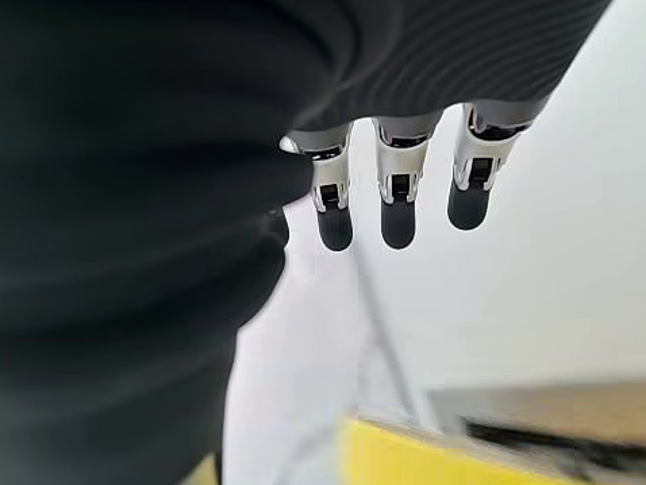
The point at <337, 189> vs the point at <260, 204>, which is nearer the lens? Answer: point at <260, 204>
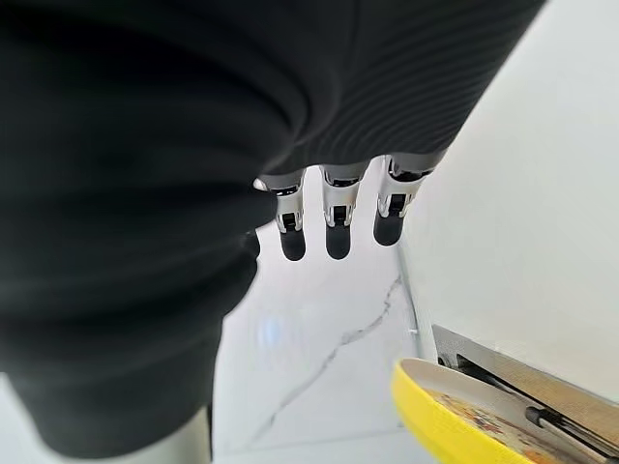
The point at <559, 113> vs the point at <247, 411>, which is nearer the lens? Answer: point at <559, 113>
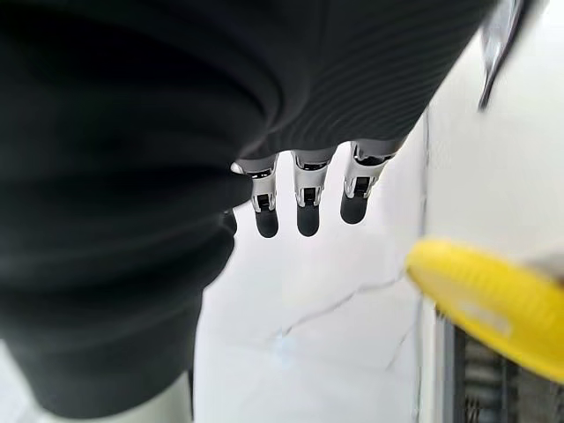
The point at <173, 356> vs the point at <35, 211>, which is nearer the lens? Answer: point at <35, 211>
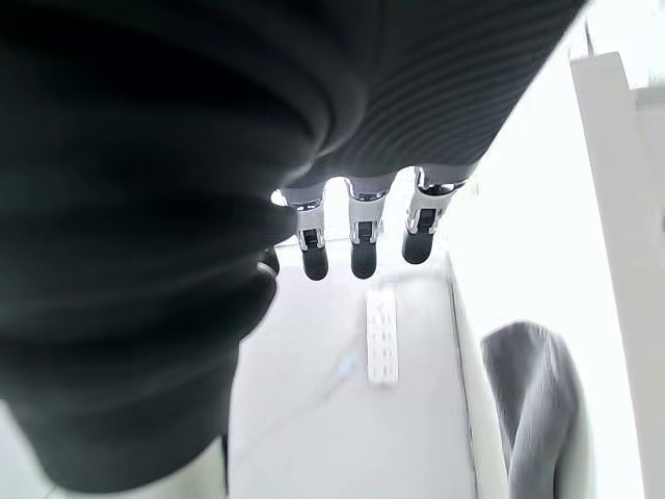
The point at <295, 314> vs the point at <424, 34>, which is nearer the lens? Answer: point at <424, 34>
